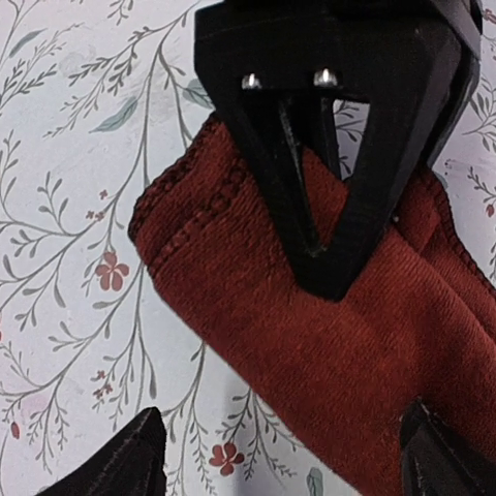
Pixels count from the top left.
Input: What forward distance along the tool axis separates the fingertips from the dark red towel near (x=420, y=328)? Use a full sentence.
Output: Looking down the gripper's axis, the fingertips are behind the dark red towel near (x=420, y=328) by 0.008 metres.
Input: Tell me whether the dark red towel near (x=420, y=328) sits left of the fingers. (yes/no)
Output: No.
Input: Tell me the up/down offset of the dark red towel near (x=420, y=328) relative to the end effector's line of sight in the wrist image. Use a full sentence.
Output: The TCP, moving up or down in the tool frame to center on the dark red towel near (x=420, y=328), needs to go 0.029 metres up.
